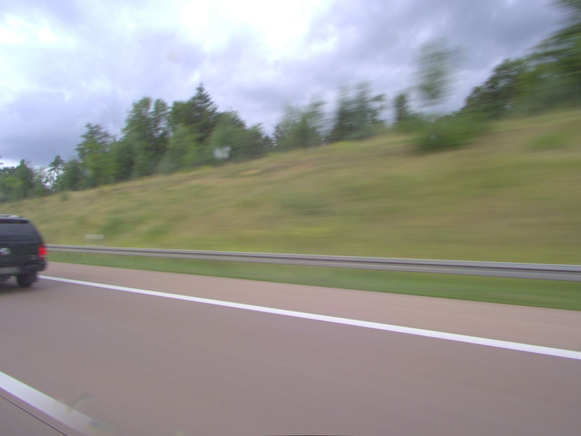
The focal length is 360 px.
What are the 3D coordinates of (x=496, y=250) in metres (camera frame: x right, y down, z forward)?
(6.81, 1.03, 11.41)

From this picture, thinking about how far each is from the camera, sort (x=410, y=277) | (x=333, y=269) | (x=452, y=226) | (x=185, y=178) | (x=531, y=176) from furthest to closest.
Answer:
(x=185, y=178), (x=531, y=176), (x=452, y=226), (x=333, y=269), (x=410, y=277)

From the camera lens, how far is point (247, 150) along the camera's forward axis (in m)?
50.4

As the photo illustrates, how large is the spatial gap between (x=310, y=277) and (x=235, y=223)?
10865mm

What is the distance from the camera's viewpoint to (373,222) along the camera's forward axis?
15679 millimetres

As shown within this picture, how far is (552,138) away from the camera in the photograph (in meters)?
17.3

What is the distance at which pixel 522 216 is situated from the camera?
502 inches

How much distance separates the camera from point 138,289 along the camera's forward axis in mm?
9149

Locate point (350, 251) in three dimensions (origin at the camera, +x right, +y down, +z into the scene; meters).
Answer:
(2.16, 1.16, 12.67)

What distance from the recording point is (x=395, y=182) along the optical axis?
18375mm

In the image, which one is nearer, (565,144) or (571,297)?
(571,297)

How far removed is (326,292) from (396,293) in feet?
5.41

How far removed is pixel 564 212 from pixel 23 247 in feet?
52.7

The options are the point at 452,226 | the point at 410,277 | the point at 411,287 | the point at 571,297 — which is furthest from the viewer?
the point at 452,226

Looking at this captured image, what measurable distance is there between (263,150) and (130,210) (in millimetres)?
23153

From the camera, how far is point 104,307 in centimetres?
700

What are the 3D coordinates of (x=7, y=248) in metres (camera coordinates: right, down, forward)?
(-5.84, 0.61, 7.67)

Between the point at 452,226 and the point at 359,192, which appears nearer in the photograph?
the point at 452,226

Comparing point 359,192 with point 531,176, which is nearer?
point 531,176

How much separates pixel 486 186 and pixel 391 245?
18.5 ft

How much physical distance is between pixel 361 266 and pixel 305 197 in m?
11.4

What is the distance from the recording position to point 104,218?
29909 millimetres

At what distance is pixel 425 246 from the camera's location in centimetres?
1273
